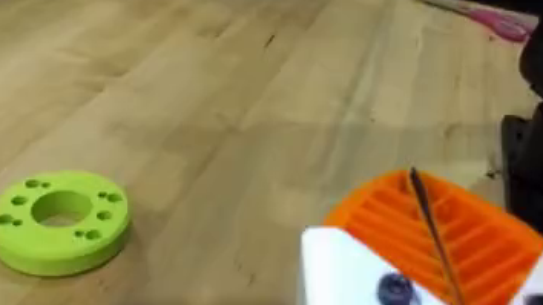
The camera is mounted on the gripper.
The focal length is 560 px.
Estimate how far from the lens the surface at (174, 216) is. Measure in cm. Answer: about 41.3 cm
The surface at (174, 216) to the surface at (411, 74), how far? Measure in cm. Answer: about 37.6 cm
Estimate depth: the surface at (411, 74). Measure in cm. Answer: about 66.6 cm
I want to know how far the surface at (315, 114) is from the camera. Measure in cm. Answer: about 56.1 cm
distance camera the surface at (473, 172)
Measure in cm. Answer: about 50.8 cm
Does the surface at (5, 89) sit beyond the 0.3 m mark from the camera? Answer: yes
